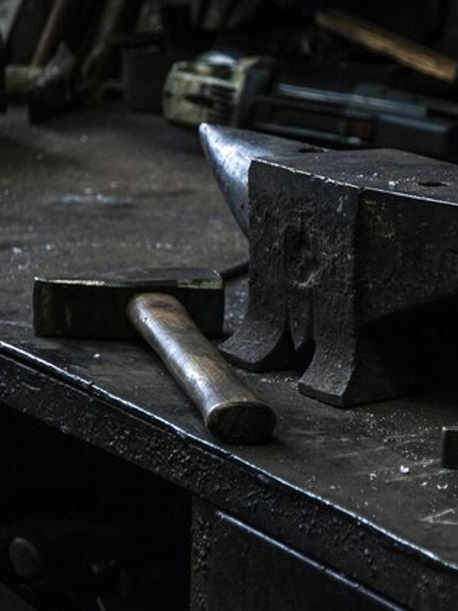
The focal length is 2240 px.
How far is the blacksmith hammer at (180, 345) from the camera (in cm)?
160.9
